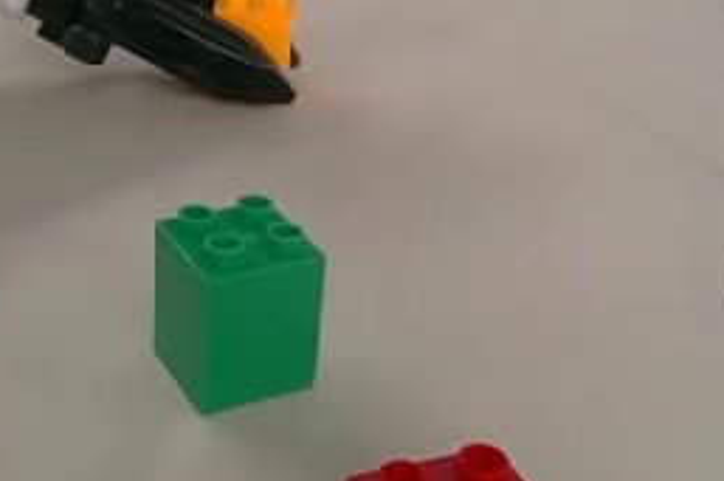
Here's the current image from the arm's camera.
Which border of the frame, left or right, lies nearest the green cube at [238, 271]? left
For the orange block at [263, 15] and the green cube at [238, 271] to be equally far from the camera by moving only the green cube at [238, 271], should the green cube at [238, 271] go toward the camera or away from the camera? away from the camera
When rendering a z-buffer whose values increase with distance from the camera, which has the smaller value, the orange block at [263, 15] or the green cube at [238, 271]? the green cube
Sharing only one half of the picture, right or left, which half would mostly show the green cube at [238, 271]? left
